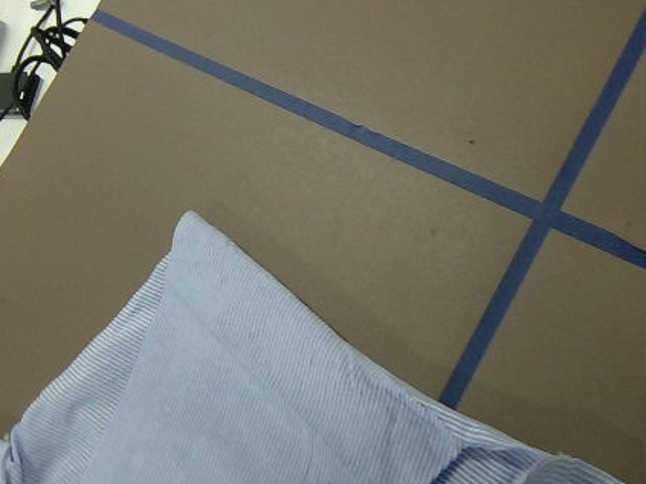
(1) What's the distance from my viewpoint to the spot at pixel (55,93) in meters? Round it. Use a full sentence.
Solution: The photo places the spot at pixel (55,93) at a depth of 0.56 m.
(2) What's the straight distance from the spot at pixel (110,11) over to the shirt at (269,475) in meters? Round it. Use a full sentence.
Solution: A string stretched from the spot at pixel (110,11) to the shirt at (269,475) would measure 0.38 m.
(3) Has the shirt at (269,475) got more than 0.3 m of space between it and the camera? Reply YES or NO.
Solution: YES
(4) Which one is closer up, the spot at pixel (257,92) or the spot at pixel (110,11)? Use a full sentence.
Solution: Measured from the camera, the closer of the spot at pixel (257,92) and the spot at pixel (110,11) is the spot at pixel (257,92).
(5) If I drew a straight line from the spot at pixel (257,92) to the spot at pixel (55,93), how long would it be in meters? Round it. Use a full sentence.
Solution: Going straight from the spot at pixel (257,92) to the spot at pixel (55,93) covers 0.19 m.
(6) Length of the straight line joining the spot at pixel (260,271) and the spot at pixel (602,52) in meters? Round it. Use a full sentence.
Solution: The spot at pixel (602,52) lies at a distance from the spot at pixel (260,271) of about 0.22 m.
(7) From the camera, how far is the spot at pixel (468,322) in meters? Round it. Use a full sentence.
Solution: From the lens, the spot at pixel (468,322) is about 0.36 m away.
